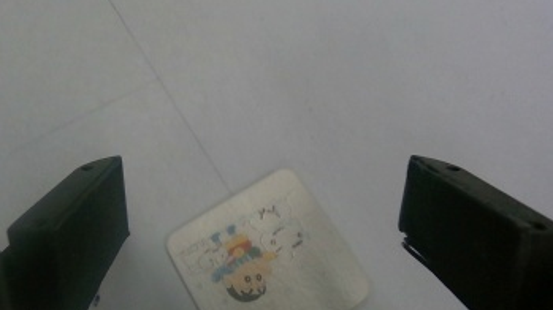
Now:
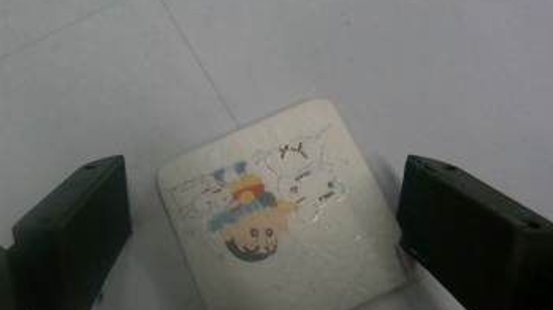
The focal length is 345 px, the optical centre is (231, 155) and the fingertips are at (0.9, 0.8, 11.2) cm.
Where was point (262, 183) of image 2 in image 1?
[249, 240]
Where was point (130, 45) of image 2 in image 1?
[142, 127]
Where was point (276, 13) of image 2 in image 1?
[256, 101]
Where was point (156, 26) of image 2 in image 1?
[162, 112]
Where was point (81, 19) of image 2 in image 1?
[102, 106]
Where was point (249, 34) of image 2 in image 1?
[235, 118]
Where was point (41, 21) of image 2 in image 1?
[70, 107]
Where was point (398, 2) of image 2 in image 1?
[347, 92]
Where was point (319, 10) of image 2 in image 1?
[288, 98]
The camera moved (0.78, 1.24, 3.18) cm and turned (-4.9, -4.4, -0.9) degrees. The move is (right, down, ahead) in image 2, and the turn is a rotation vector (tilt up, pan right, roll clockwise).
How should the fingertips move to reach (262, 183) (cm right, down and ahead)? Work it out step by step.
Same point in image 1: (249, 240)
Lens distortion: small
Without the rotation = (249, 240) rotated by (4.9, 4.4, 0.9) degrees = (274, 210)
Disparity in y = 210 - 183 = 27 px
Pixels from centre = 210 - 155 = 55 px
Depth = (focal length * move down - pixels from centre * move ahead) / disparity = (345 * 1.24 - 55 * 3.18) / 27 = (427.8 - 174.9) / 27 = 252.9 / 27 = 9.4 cm
Right of the camera = (x - centre x) * depth / focal length = (262 - 231) * 9.4 / 345 = 0.8 cm
Down from the camera = (y - centre y) * depth / focal length = (183 - 155) * 9.4 / 345 = 0.8 cm
From the fingertips = (right, down, depth) - fingertips = (0.8, 0.8, 9.4) - (0.9, 0.8, 11.2) = (-0.1, 0.0, -1.8) cm
If I closed now, would that point be between the fingertips? yes
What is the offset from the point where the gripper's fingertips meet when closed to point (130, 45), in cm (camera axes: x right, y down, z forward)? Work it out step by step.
Same point in image 1: (142, 127)
Lens distortion: small
Without the rotation = (142, 127) rotated by (4.9, 4.4, 0.9) degrees = (170, 97)
Disparity in y = 97 - 45 = 52 px
Pixels from centre = 97 - 155 = -58 px
Depth = (focal length * move down - pixels from centre * move ahead) / disparity = (345 * 1.24 - (-58) * 3.18) / 52 = (427.8 - (-184.44)) / 52 = 612.24 / 52 = 11.8 cm
Right of the camera = (x - centre x) * depth / focal length = (130 - 231) * 11.8 / 345 = -3.5 cm
Down from the camera = (y - centre y) * depth / focal length = (45 - 155) * 11.8 / 345 = -3.8 cm
From the fingertips = (right, down, depth) - fingertips = (-3.5, -3.8, 11.8) - (0.9, 0.8, 11.2) = (-4.4, -4.6, 0.6) cm
If I closed now, would that point be between the fingertips? no
